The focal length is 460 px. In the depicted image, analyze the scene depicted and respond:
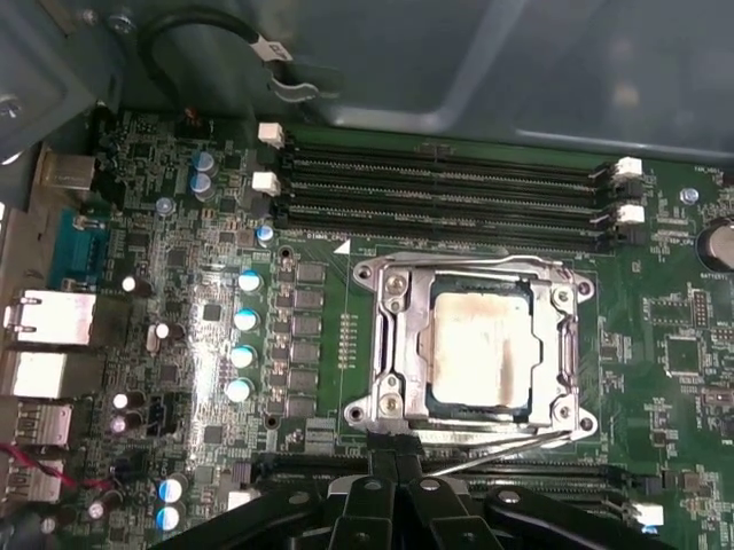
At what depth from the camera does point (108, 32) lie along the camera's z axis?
14.1 centimetres

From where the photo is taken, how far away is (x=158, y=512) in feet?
0.55

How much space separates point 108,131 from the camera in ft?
0.62

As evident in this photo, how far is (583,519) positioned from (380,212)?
0.430ft

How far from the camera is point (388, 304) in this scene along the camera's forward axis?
0.603ft

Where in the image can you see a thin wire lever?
[506,450]

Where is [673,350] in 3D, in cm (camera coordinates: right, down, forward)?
(13.4, 3.0, 19.5)

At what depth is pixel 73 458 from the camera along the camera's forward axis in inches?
6.31

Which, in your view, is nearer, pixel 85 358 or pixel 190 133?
pixel 85 358

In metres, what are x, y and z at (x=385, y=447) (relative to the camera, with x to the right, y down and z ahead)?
(0.007, 0.058, 0.158)

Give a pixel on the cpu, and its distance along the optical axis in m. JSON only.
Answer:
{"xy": [478, 345], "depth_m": 0.179}

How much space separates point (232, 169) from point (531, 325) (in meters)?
0.14

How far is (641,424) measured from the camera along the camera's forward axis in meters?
0.19

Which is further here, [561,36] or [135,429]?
[135,429]

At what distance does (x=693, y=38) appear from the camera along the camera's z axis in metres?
0.14

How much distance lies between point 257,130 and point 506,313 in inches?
5.11

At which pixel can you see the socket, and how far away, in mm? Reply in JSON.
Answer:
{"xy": [395, 371], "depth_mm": 178}

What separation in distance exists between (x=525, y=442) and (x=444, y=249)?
85 millimetres

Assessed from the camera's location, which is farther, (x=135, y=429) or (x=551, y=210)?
(x=551, y=210)

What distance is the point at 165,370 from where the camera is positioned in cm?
17.5
